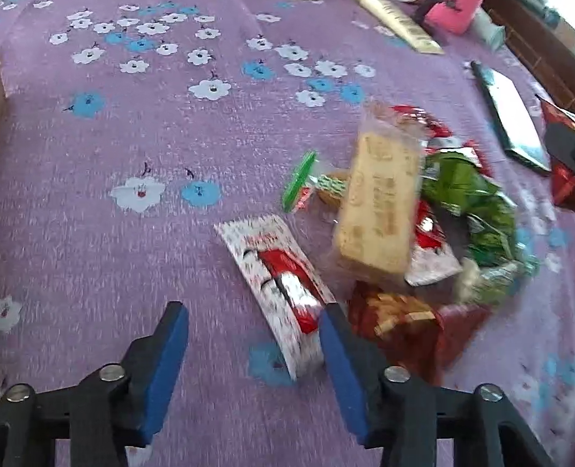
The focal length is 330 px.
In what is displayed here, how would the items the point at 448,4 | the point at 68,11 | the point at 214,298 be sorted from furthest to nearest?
the point at 448,4, the point at 68,11, the point at 214,298

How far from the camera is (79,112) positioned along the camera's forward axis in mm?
170

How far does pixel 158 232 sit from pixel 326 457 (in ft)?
0.418

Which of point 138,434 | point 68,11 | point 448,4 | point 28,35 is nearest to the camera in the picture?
point 138,434

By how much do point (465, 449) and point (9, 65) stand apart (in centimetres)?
35.9

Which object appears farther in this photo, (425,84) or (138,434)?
(425,84)

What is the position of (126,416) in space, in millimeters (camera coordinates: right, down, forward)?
(-37, 45, 63)

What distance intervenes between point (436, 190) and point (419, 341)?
88mm

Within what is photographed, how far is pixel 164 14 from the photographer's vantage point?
24.3 centimetres

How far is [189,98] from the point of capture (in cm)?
19.4

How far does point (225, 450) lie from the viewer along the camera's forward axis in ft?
0.356

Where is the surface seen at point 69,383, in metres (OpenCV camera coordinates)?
(-0.088, 0.064, 0.103)

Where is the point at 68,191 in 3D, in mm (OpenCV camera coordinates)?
(-114, -22, 144)

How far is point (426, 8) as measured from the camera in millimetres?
353

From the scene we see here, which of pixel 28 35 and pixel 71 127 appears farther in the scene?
pixel 28 35

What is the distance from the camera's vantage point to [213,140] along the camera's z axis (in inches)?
7.13

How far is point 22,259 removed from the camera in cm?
12.1

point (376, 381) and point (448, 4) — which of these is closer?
point (376, 381)

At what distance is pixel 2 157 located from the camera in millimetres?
141

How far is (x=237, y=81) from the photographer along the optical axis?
21.2cm

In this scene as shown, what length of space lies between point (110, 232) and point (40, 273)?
0.041m

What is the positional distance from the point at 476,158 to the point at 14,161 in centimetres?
31.2

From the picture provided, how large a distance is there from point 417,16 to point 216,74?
34.8 cm
